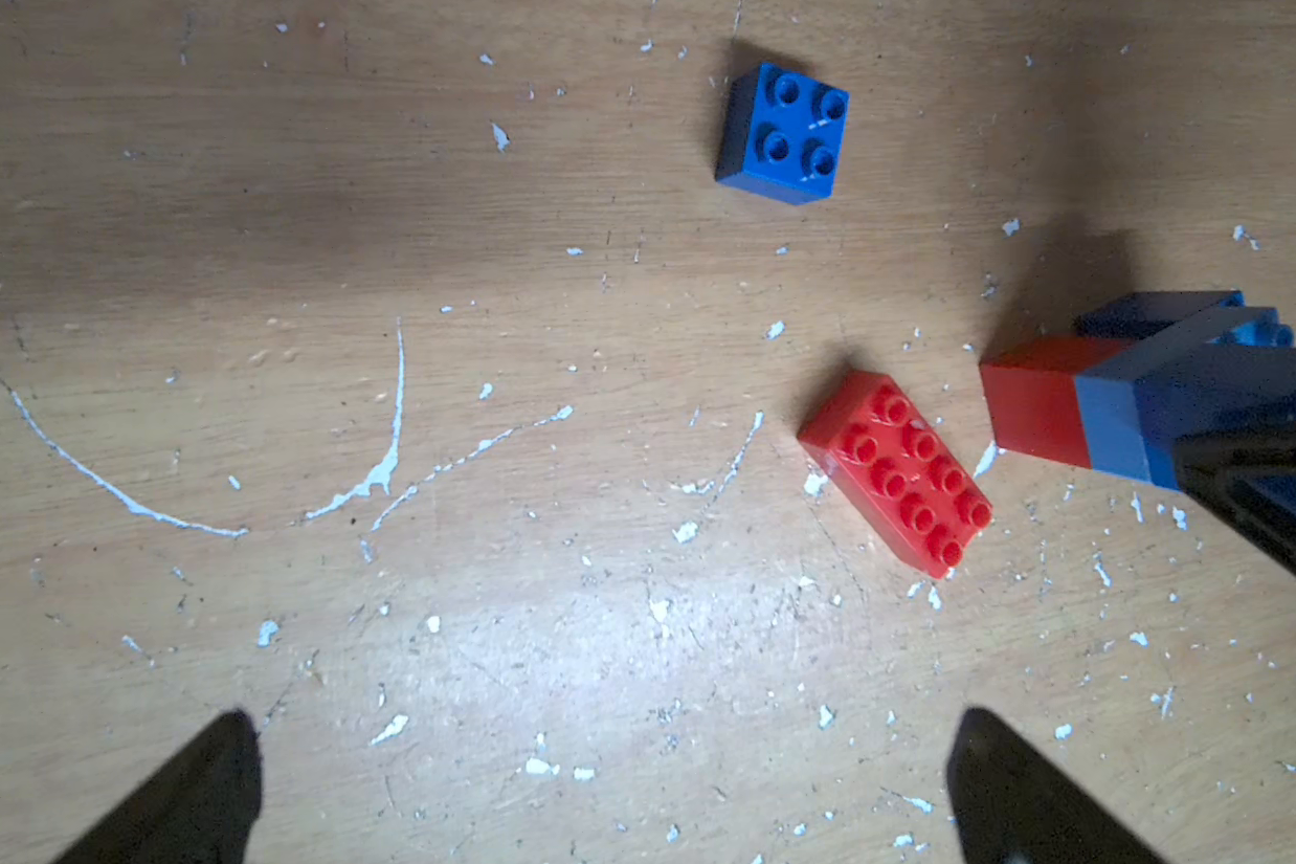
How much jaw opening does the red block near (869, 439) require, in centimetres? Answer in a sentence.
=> Edge to edge, the red block near (869, 439) spans 3.5 centimetres.
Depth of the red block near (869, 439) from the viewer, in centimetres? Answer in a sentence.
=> The red block near (869, 439) sits 23.1 centimetres from the camera.
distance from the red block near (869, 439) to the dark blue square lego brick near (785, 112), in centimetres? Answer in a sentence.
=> A straight line from the red block near (869, 439) to the dark blue square lego brick near (785, 112) would be 10.2 centimetres long.
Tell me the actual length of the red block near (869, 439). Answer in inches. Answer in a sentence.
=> Along its longest axis, the red block near (869, 439) measures 2.6 inches.
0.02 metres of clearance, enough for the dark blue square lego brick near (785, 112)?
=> No.
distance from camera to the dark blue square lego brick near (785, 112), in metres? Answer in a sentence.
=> The camera is separated from the dark blue square lego brick near (785, 112) by 0.218 metres.
